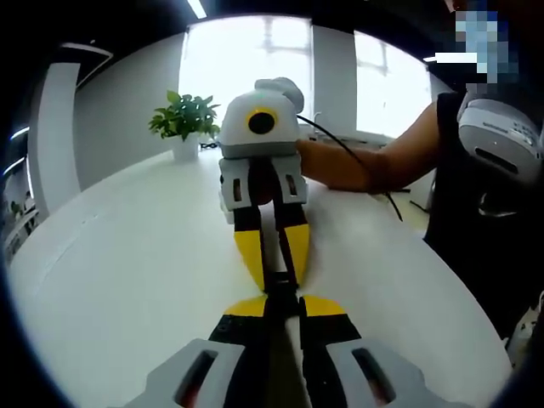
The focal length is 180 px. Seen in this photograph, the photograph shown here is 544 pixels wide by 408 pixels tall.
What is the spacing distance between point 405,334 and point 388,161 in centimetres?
32.1

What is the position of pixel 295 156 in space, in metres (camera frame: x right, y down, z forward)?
(0.017, -0.061, 0.191)

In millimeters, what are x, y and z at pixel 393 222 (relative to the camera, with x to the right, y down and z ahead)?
(171, 14, 231)

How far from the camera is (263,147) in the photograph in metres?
0.171

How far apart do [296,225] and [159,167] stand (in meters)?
0.704

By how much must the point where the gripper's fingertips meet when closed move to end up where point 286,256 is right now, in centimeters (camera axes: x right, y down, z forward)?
(0.8, -1.5, 1.8)

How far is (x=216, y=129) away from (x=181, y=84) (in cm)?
181.4

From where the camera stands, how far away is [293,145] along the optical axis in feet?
0.573

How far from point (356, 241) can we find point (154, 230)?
0.262m

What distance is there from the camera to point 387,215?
0.818ft

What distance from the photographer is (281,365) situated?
0.078 metres

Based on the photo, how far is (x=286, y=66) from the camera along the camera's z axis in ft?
5.720

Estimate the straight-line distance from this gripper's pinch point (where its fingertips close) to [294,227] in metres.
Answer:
0.048

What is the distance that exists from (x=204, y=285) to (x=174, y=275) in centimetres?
3.5

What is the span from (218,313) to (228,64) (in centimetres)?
257.1

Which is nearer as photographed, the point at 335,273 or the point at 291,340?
the point at 291,340

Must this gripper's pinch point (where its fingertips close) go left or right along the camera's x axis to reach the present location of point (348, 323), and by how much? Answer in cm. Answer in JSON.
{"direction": "right", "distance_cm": 3.5}

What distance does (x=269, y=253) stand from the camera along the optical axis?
6.93 inches

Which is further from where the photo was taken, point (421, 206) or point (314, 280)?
point (421, 206)

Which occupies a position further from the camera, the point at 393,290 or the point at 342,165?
the point at 342,165

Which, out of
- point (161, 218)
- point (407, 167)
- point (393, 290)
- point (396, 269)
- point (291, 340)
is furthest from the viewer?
point (407, 167)

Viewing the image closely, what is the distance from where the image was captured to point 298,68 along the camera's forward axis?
1768 millimetres

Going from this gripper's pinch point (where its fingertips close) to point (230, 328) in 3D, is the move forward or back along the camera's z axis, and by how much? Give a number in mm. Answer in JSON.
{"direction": "back", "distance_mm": 55}

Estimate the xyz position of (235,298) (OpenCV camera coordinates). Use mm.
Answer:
(-35, 67, 126)

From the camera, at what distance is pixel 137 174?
539mm

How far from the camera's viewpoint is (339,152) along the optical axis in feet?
0.973

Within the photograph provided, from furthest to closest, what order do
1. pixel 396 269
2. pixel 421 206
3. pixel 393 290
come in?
pixel 421 206, pixel 396 269, pixel 393 290
